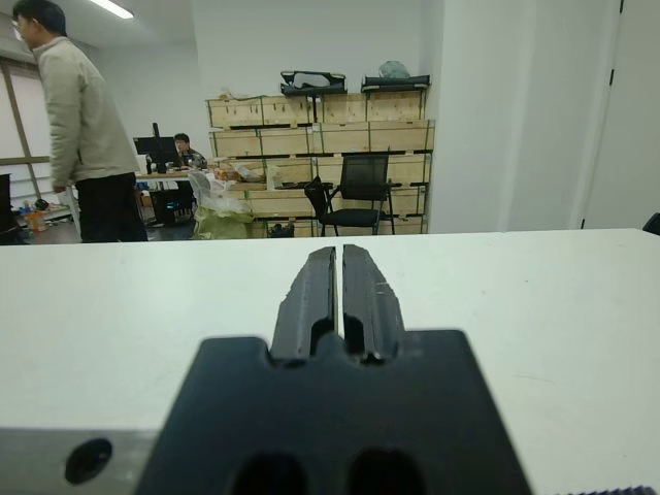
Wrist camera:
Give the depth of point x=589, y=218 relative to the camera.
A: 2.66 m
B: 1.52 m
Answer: A
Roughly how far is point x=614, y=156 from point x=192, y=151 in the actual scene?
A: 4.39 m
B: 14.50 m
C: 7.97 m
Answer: A
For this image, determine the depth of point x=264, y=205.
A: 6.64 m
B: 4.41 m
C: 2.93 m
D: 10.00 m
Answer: C
